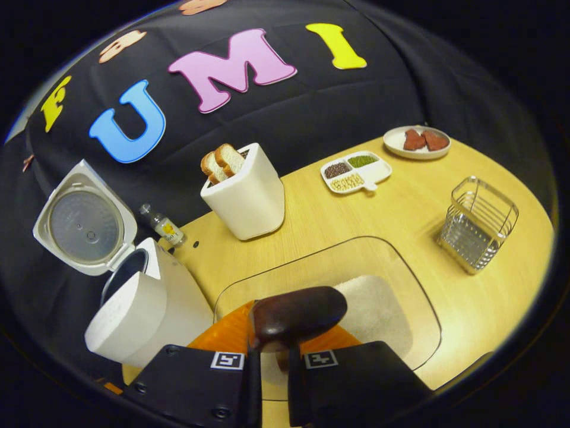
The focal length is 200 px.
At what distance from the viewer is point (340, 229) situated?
0.344m

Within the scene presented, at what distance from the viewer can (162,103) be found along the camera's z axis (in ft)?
1.419

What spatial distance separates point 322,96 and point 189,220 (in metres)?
0.754

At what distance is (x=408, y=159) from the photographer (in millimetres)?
406

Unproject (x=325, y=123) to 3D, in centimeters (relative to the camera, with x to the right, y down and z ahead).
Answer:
(15.3, -37.1, 61.6)

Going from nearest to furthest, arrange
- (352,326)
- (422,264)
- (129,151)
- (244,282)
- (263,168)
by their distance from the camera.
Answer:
(352,326) → (422,264) → (244,282) → (263,168) → (129,151)

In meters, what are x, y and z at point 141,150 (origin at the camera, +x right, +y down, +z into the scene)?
(-0.503, -0.265, 0.501)

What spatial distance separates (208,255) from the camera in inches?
18.17

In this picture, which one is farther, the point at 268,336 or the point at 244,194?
the point at 244,194

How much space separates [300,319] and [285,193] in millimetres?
461

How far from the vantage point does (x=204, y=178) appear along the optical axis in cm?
63.8

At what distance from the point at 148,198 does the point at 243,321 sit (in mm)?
733

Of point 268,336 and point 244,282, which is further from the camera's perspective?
point 244,282

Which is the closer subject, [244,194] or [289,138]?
[244,194]

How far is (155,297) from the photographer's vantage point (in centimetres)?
16.8

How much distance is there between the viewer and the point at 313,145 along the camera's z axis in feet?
2.152

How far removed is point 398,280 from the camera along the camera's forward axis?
0.712 feet

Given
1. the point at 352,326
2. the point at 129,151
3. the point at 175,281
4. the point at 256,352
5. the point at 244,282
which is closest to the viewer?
the point at 256,352

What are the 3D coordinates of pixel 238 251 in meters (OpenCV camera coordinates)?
(-0.107, 0.097, 0.423)

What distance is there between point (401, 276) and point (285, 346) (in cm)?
22.1

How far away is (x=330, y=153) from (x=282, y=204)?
1.269 feet

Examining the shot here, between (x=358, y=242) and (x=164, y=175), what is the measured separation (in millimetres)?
665

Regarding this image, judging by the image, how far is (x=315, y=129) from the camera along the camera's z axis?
62.2 cm
